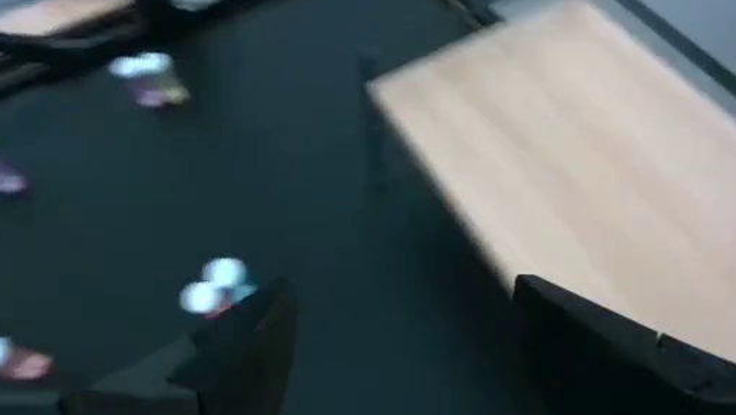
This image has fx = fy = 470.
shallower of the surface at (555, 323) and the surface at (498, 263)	the surface at (555, 323)
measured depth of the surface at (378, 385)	40 cm
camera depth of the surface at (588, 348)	8 cm
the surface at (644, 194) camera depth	30 cm
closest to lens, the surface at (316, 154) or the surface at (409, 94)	the surface at (409, 94)
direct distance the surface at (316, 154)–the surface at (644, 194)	33 cm
